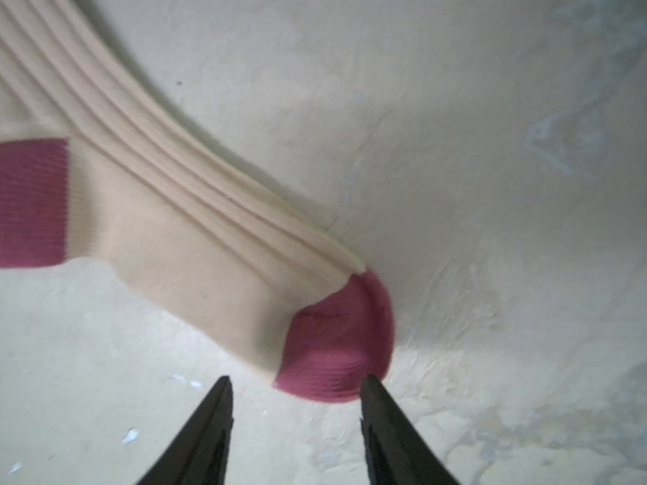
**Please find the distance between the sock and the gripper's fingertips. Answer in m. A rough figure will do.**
0.13m

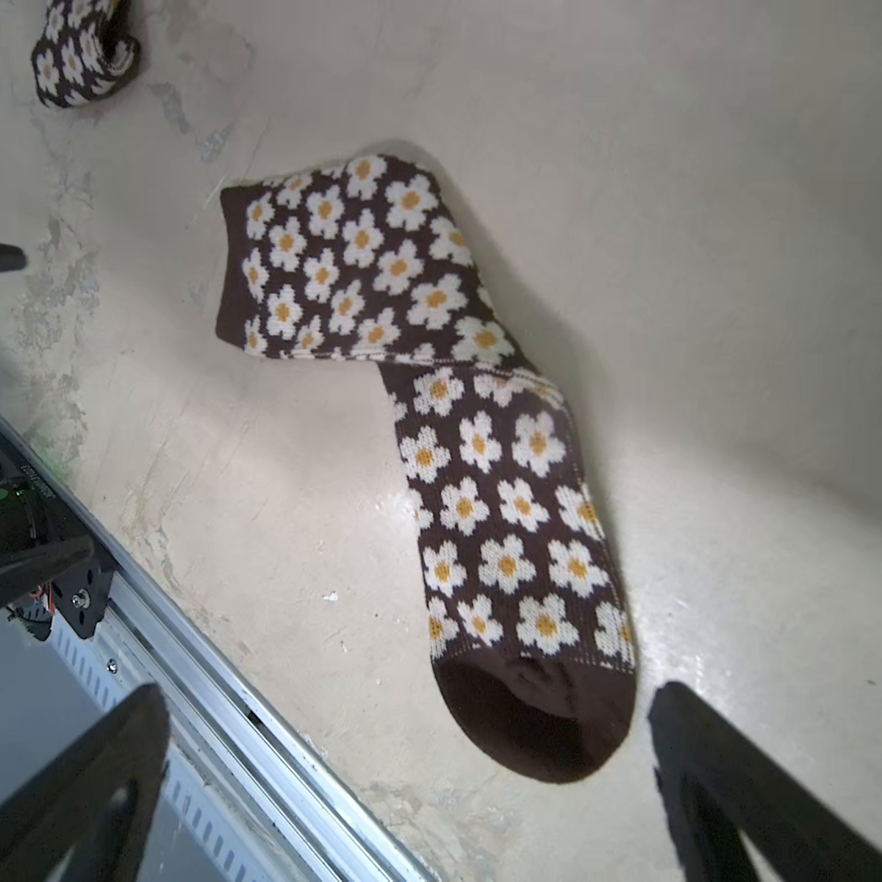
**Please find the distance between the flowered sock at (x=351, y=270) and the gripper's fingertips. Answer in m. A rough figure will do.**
0.17m

